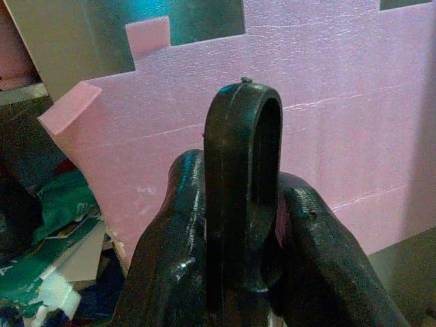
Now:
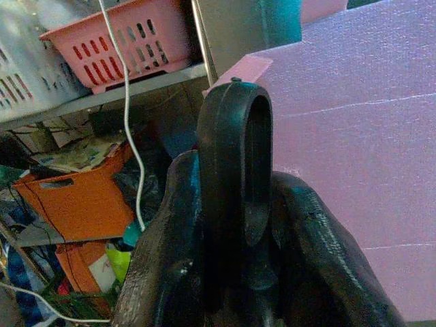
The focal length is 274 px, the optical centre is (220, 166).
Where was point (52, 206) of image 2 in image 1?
out of view
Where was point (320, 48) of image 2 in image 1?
[153, 78]
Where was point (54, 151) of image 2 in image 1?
out of view
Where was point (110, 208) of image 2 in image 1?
out of view
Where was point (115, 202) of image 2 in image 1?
out of view
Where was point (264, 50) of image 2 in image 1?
[100, 77]
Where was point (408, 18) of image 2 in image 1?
[219, 57]
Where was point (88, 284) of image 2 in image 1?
out of view
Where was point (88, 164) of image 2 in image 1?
out of view
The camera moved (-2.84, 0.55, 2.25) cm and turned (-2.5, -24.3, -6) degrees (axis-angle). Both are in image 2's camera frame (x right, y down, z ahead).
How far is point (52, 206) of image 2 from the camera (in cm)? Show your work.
Same point in image 1: out of view, so can't triangulate
Estimated depth ~ 69.4 cm
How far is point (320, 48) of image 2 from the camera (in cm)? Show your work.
Same point in image 1: (153, 78)
Lens distortion: small
With the camera's turn undone = (153, 78) rotated by (2.5, 24.3, 6) degrees = (281, 65)
Parallax in x = 281 - 320 = -39 px
Pixels from centre = 281 - 220 = 61 px
Depth = (focal length * move right - pixels from centre * move ahead) / parallax = (274 * (-2.84) - 61 * 2.25) / (-39) = (-778.16 - 137.25) / (-39) = -915.41 / (-39) = 23.5 cm
